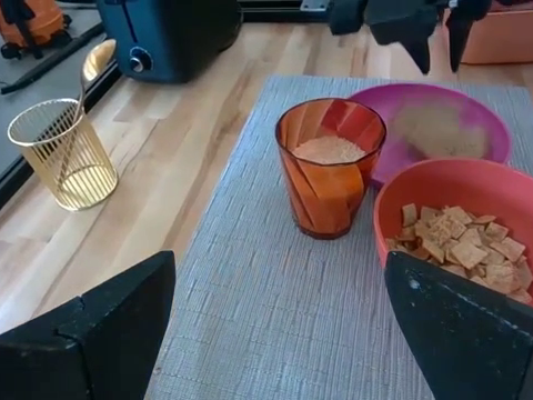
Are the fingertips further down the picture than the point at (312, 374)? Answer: no
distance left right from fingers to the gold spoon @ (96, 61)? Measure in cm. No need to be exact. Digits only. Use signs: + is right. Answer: -16
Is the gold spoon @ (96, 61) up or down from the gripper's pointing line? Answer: up
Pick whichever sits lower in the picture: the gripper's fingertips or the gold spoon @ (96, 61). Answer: the gripper's fingertips
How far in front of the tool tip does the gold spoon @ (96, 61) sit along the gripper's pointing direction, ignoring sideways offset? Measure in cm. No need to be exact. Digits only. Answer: 27
